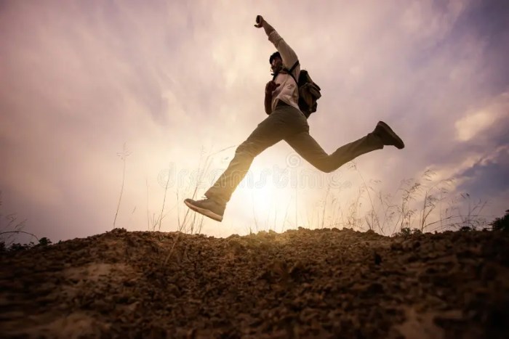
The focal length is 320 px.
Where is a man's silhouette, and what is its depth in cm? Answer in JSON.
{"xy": [284, 131], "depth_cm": 220.5}
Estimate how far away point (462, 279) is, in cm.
116.5
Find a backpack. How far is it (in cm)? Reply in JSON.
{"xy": [305, 91], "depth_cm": 244.4}
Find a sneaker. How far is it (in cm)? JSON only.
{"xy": [206, 207], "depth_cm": 197.2}
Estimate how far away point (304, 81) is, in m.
2.51
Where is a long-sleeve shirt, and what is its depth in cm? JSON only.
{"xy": [284, 78], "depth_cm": 240.5}
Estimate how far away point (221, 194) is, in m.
2.04
